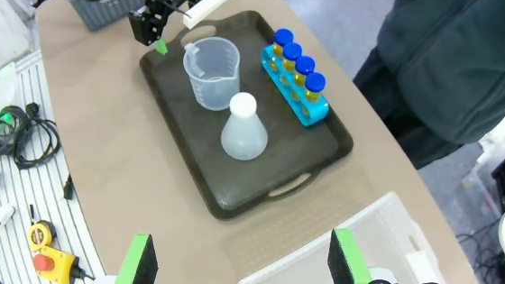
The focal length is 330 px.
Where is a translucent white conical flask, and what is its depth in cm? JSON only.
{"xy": [243, 135], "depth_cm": 52.8}
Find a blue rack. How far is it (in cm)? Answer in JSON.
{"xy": [310, 113], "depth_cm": 56.3}
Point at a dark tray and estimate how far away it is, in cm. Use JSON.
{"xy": [232, 185], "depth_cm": 57.4}
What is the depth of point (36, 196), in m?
0.721
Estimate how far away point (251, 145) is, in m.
0.550
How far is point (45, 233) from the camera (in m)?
0.646
